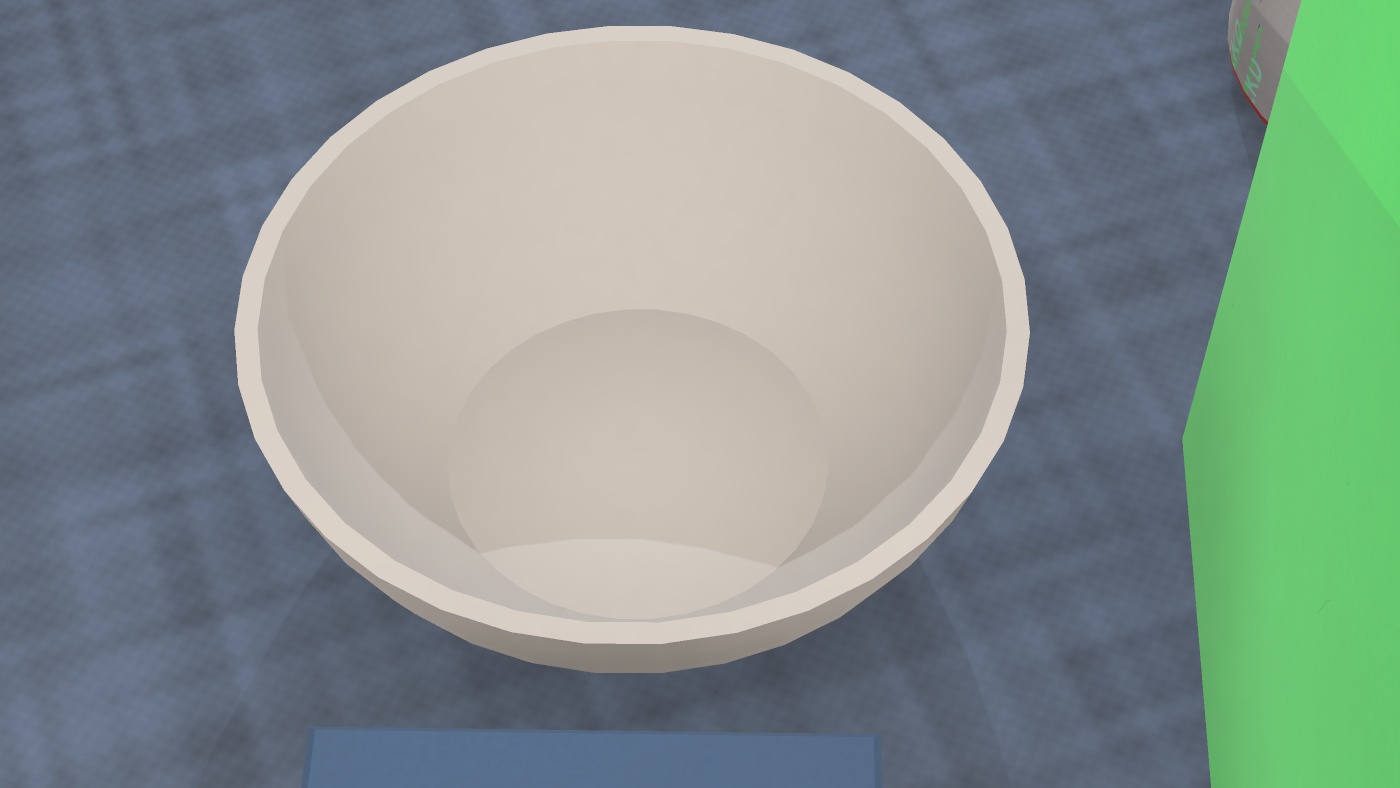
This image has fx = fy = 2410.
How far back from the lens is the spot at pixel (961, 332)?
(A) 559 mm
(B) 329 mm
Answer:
(B)
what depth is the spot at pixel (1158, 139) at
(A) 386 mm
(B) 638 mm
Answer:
(A)
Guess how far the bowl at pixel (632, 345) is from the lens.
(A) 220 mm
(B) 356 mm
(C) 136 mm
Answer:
(B)
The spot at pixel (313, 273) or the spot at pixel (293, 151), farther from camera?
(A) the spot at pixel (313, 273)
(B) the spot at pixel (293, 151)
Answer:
(B)
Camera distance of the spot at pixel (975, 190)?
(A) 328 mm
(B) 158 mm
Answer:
(A)
